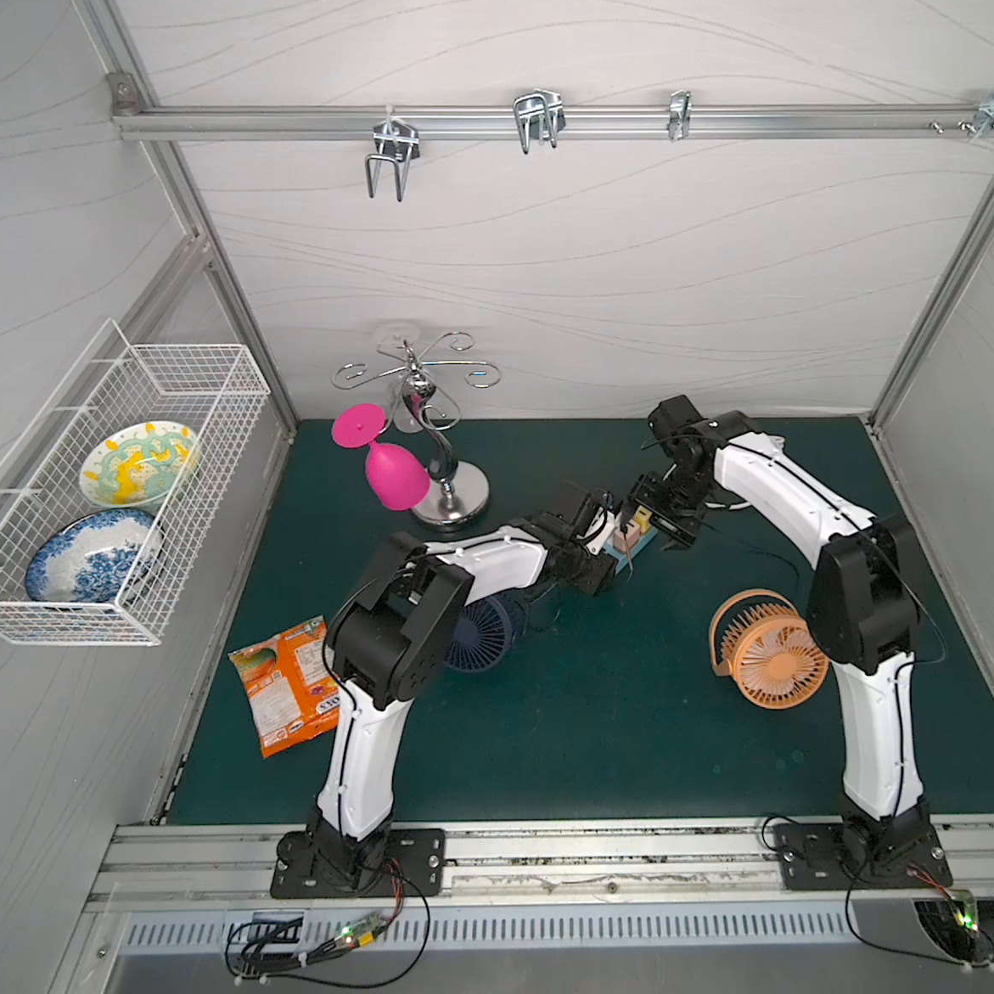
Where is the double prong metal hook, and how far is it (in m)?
(397, 141), 0.803 m
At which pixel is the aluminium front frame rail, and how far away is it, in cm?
(144, 867), 76.0 cm
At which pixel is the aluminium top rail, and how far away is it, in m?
(133, 119), 0.784 m
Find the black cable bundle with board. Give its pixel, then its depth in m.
(264, 951), 0.701 m
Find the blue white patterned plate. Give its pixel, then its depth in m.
(85, 558), 0.634 m
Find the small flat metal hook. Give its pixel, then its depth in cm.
(680, 117), 80.3 cm
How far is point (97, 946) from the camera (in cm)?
69.8
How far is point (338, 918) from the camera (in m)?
0.72
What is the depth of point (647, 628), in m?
0.95
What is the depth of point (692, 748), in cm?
83.8
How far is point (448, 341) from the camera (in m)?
0.96
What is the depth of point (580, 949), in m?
0.70
